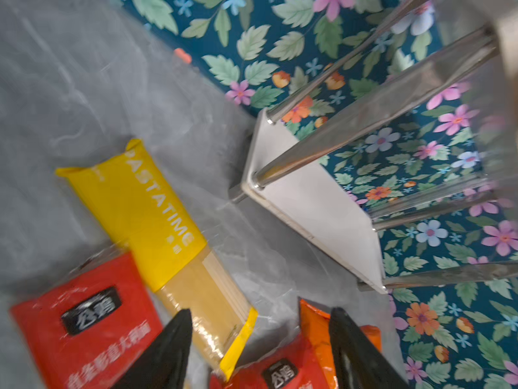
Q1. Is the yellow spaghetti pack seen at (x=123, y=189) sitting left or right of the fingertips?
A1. left

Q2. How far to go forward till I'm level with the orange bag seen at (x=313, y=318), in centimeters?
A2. 19.1 cm

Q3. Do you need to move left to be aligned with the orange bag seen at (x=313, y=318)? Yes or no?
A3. no

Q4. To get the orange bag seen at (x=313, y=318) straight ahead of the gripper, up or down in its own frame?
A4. down

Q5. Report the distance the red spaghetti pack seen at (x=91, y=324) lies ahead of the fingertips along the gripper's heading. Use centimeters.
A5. 5.5 cm

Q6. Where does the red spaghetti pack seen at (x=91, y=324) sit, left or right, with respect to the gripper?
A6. left

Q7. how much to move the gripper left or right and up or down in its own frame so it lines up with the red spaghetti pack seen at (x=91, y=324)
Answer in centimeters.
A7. left: 14.7 cm / down: 8.5 cm

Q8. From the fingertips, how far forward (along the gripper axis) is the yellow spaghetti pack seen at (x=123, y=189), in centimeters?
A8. 15.2 cm

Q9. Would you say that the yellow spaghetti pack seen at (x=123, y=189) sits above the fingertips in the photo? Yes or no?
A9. yes

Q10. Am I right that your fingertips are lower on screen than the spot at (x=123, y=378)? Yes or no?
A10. no

